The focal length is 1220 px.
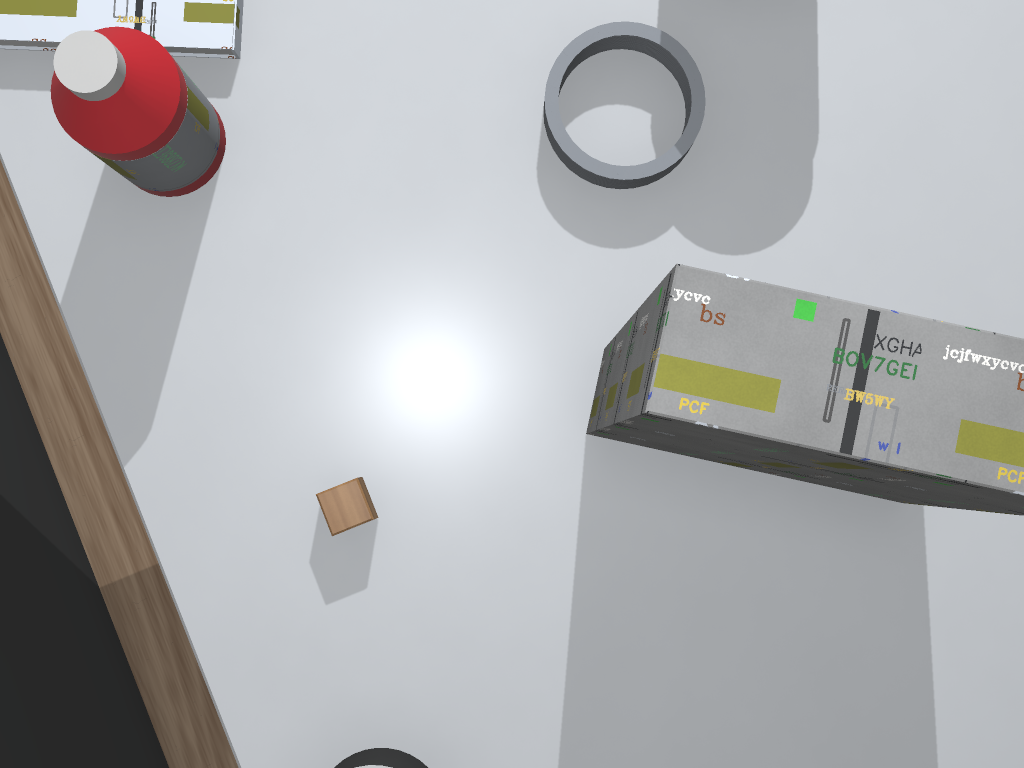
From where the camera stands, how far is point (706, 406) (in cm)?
40.0

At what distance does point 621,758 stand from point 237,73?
456mm

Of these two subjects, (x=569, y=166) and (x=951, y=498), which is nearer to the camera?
(x=951, y=498)

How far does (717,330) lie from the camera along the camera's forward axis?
402 millimetres

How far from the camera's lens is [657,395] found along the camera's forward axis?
0.400 meters

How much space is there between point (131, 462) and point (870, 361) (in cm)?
45.6

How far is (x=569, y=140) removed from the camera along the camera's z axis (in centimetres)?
69.2

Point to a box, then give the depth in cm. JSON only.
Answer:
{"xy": [818, 392], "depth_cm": 40.0}

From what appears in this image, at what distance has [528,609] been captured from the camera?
699 mm

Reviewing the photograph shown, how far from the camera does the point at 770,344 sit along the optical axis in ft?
1.317

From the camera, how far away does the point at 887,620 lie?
69.9cm

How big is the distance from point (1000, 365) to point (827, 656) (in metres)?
0.338

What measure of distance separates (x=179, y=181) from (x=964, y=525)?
19.27 inches

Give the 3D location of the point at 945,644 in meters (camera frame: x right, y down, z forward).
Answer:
(0.248, 0.149, 0.698)

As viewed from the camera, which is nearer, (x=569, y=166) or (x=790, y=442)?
(x=790, y=442)

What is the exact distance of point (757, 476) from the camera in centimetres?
70.4

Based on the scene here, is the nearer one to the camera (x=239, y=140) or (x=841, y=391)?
(x=841, y=391)

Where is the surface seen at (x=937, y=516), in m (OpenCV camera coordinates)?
(0.246, 0.076, 0.703)
